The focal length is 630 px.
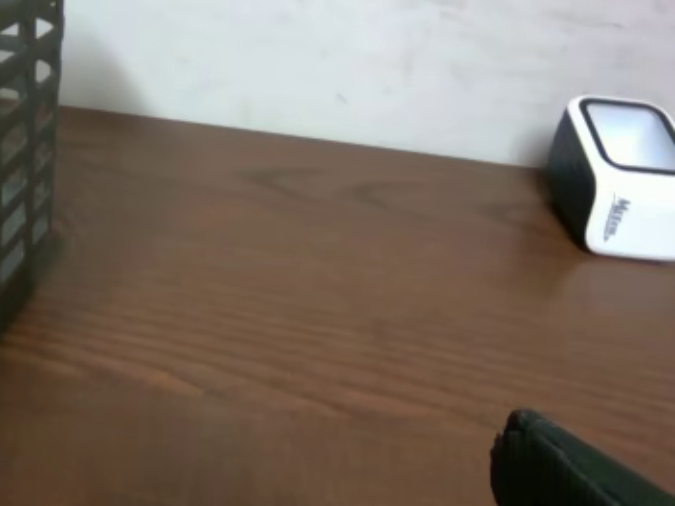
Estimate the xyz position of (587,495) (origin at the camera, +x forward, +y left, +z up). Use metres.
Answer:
(0.079, -0.028, -0.028)

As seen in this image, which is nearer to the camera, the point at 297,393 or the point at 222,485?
the point at 222,485

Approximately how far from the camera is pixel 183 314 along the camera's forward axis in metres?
0.366

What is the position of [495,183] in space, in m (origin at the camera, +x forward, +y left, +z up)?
(0.587, -0.138, 0.063)

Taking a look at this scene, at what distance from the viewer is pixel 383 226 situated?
1.615 ft

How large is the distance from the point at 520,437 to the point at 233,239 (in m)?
0.361

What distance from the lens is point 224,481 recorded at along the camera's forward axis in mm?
280

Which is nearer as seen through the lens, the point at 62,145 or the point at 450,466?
the point at 450,466

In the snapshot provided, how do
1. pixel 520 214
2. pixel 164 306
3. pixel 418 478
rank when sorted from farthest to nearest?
pixel 520 214 > pixel 164 306 > pixel 418 478

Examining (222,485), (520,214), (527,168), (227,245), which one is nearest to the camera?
(222,485)

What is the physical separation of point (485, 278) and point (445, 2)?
0.803 ft

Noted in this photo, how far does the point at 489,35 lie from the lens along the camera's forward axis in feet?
1.837

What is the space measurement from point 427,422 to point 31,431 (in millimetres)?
196

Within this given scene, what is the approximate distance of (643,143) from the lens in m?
0.515

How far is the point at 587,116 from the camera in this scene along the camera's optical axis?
524mm

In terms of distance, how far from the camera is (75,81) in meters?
0.563

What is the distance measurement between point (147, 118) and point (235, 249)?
0.773 ft

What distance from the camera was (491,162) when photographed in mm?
628

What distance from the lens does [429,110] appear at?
59.6cm

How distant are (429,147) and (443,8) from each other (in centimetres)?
12.9

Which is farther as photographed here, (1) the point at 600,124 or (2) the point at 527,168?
(2) the point at 527,168

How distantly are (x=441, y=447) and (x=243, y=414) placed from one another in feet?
0.324

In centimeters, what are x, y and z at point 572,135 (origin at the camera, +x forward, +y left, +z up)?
(52.1, -18.1, 9.3)
